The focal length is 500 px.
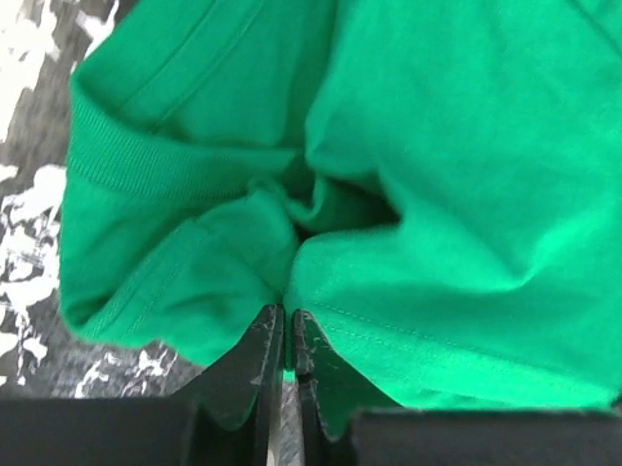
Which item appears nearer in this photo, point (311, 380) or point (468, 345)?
point (311, 380)

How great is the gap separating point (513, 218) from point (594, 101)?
0.047 meters

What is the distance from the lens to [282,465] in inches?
8.62

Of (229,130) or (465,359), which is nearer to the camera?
(229,130)

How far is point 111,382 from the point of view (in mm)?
174

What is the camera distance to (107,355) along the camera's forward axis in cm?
17.0

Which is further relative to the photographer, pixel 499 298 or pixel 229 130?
pixel 499 298

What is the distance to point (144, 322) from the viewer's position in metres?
0.143

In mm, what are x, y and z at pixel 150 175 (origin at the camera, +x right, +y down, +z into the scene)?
(-45, -16, 138)

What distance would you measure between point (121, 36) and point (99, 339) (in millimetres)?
83

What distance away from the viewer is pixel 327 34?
0.467 ft

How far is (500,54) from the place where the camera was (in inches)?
6.27

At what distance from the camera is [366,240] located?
0.509ft

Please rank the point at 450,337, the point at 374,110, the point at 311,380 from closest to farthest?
the point at 311,380 < the point at 374,110 < the point at 450,337

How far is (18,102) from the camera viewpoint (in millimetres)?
132

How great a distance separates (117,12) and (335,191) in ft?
0.254

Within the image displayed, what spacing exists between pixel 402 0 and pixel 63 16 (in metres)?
0.091

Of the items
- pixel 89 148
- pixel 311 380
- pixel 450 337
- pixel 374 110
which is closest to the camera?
pixel 311 380

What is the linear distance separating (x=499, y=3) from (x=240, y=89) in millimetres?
81

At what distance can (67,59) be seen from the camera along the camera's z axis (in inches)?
5.19

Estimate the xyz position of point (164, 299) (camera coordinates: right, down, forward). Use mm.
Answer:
(-43, 19, 143)

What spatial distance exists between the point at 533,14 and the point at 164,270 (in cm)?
13.5

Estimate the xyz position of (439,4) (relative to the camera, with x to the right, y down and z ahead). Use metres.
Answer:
(0.037, -0.065, 0.147)
